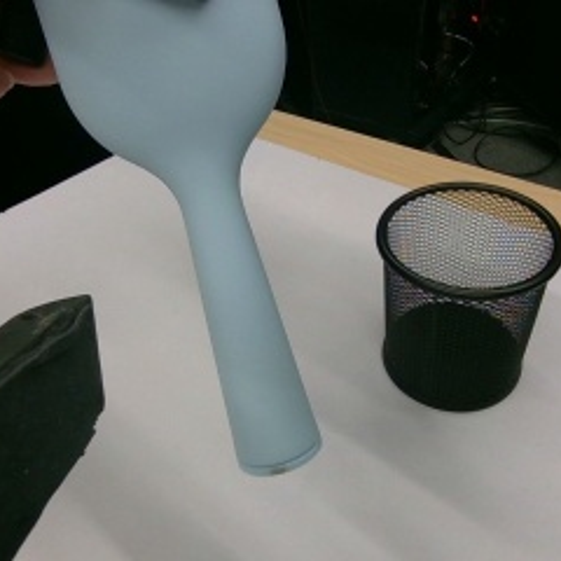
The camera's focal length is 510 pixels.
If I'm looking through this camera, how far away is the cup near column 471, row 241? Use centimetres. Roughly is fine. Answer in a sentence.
Along the camera's viewing axis, the cup near column 471, row 241 is 30 cm out.
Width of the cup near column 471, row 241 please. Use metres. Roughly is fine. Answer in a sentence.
A grasp on the cup near column 471, row 241 requires a jaw opening of about 0.07 m.
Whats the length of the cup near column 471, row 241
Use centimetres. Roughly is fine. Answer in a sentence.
The length of the cup near column 471, row 241 is about 13 cm.
